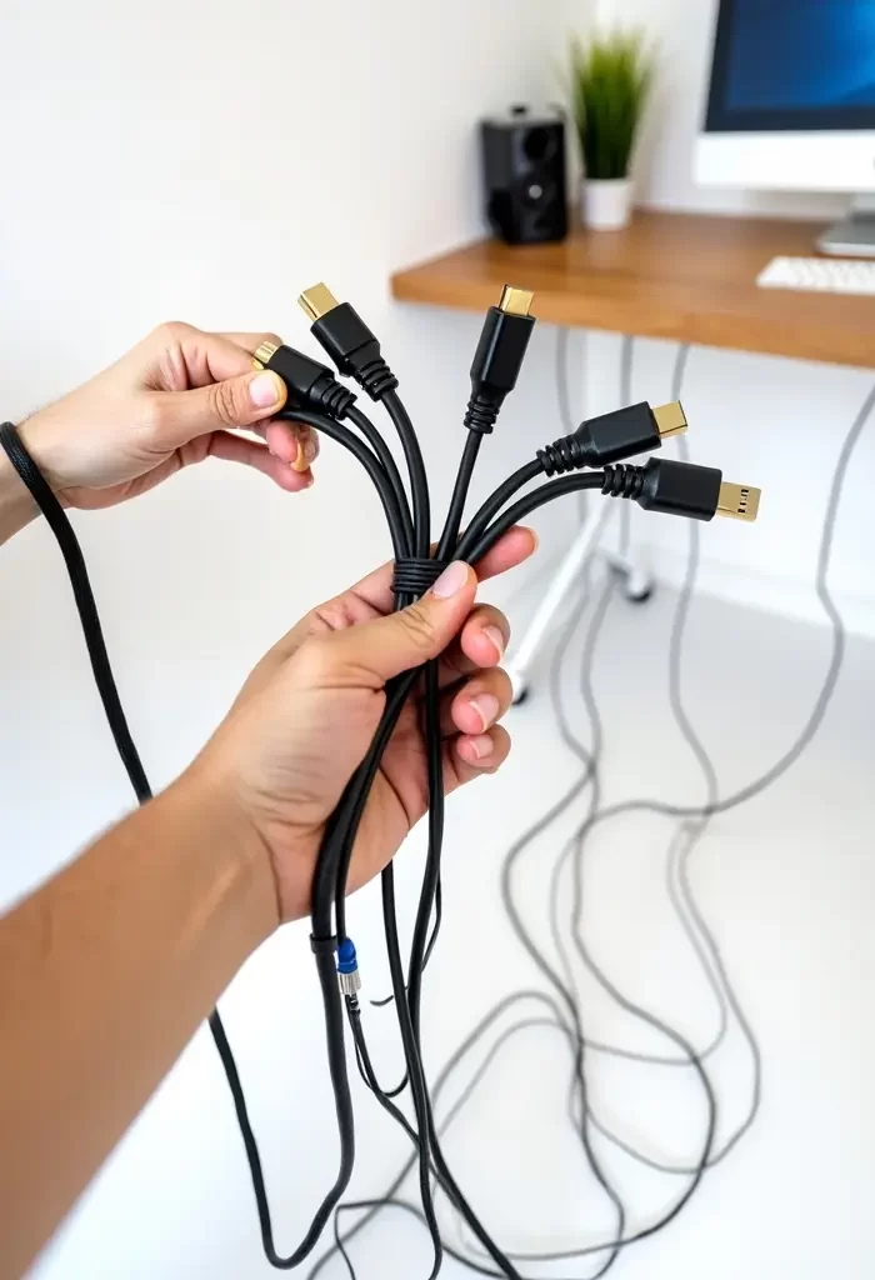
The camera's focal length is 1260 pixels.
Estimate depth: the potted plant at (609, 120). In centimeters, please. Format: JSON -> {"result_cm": 164.1}
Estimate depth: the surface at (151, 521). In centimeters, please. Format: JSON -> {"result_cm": 124.1}
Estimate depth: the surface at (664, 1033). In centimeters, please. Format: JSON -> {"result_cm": 132.2}
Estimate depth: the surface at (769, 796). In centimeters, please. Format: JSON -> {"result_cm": 161.1}
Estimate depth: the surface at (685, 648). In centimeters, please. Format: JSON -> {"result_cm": 194.0}
